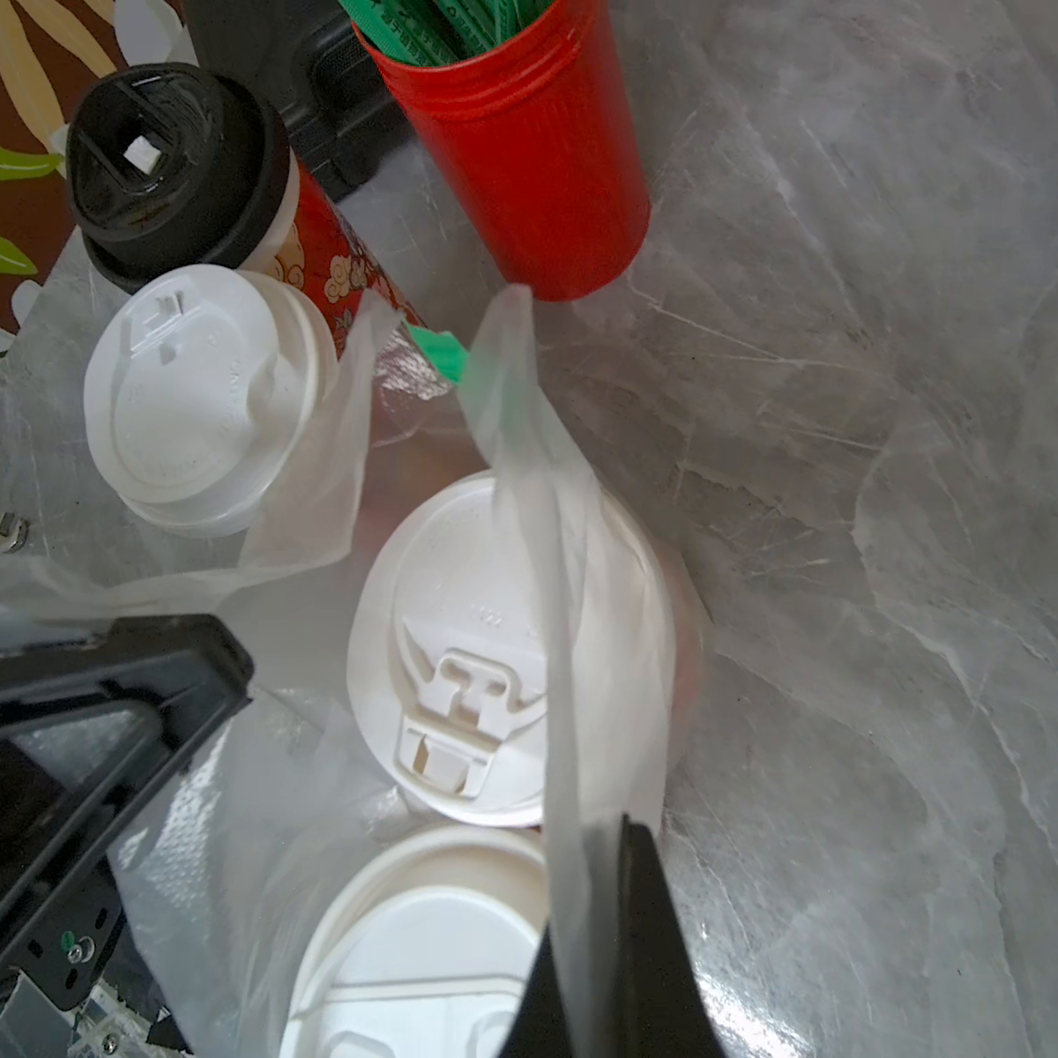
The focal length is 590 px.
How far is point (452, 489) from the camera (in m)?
0.172
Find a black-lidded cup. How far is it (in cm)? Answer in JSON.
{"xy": [171, 165], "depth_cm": 21.0}
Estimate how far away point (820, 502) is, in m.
0.315
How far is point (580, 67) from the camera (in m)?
0.251
